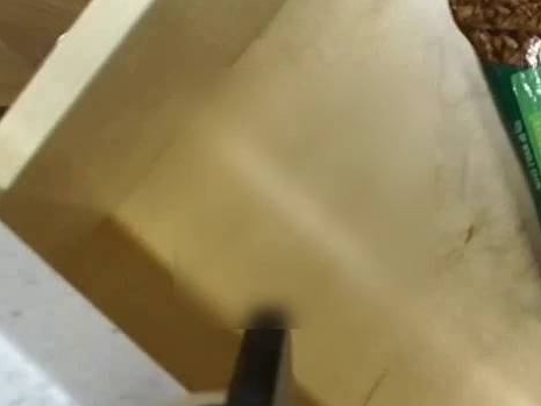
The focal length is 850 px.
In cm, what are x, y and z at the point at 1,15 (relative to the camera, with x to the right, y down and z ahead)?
(-13.5, -9.4, 45.3)

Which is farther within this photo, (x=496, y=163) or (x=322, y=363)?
(x=322, y=363)

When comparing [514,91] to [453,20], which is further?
[453,20]

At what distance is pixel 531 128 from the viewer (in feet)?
0.867

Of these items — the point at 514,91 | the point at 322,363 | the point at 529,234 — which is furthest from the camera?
the point at 322,363

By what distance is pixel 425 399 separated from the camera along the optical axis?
300 millimetres

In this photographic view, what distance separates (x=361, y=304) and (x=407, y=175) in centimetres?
5.0

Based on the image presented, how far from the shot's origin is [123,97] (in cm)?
25.2

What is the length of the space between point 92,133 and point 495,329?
0.493 ft

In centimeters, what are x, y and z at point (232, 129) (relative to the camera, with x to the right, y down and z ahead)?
(-1.3, -2.6, 31.3)

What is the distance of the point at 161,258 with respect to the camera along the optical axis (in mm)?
322

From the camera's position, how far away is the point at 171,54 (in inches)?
10.11

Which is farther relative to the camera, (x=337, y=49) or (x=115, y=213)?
(x=115, y=213)

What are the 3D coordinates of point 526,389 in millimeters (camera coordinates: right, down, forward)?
(91, 66, 291)

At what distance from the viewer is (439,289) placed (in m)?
0.297

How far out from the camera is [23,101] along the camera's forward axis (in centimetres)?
23.3

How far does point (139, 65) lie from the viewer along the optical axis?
0.244 metres

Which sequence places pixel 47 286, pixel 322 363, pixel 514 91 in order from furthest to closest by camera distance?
pixel 322 363 → pixel 514 91 → pixel 47 286

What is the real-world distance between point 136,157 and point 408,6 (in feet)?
0.353

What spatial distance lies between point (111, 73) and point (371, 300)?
0.411 feet

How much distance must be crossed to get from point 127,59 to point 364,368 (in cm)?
14.0

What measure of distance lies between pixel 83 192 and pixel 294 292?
0.082 metres

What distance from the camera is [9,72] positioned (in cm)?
35.0
